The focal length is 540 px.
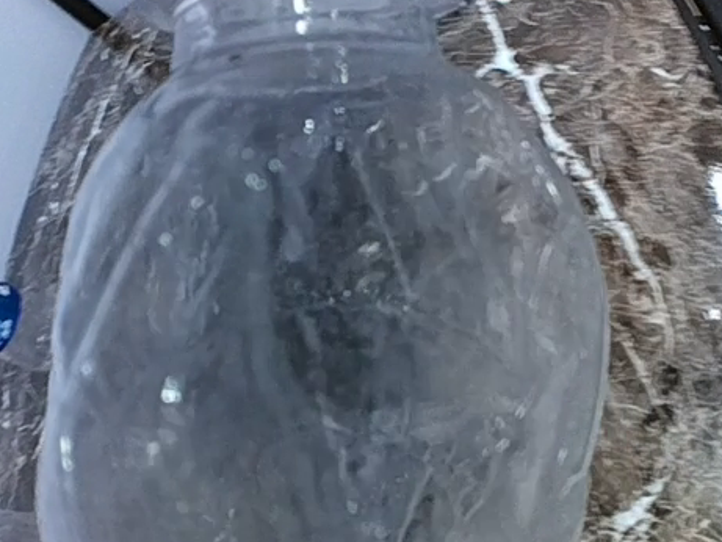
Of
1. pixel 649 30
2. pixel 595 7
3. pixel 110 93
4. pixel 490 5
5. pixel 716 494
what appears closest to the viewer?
pixel 716 494

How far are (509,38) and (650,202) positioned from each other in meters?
0.143

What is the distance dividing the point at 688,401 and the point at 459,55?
0.240 m

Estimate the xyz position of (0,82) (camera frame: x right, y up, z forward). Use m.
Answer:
(-0.504, 0.277, 0.611)

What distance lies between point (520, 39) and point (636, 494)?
0.258 meters

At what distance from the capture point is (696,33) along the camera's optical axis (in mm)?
244

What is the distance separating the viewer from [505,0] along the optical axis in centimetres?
32.0

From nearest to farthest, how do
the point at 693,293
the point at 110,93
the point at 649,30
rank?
the point at 693,293 < the point at 649,30 < the point at 110,93

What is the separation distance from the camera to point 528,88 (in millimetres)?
285

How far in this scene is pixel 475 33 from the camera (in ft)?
1.052

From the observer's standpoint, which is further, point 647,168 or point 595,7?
point 595,7

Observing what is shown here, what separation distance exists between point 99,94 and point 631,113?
0.593m

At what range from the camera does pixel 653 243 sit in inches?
8.65

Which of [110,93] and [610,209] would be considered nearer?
[610,209]

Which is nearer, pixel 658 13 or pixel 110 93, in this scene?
pixel 658 13

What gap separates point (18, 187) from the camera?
2.029ft

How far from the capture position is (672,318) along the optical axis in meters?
0.204

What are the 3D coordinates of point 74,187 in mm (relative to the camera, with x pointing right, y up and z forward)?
(-311, 95, 525)

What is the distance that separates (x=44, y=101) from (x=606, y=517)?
0.829 metres

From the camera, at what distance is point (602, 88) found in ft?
0.858

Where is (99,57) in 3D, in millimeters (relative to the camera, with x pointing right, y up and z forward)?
(-362, 306, 653)

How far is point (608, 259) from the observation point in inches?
8.99

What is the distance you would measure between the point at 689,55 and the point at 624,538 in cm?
24.3
